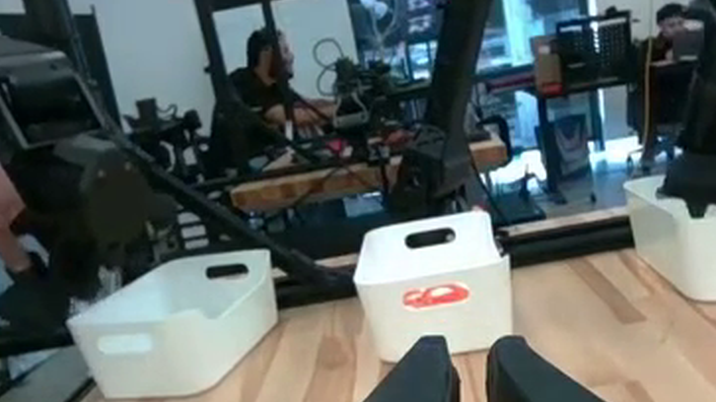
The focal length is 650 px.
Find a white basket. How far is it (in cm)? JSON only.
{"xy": [168, 334], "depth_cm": 56.8}
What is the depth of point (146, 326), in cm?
56.8
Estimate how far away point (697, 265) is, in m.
0.573
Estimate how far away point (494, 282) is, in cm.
55.5
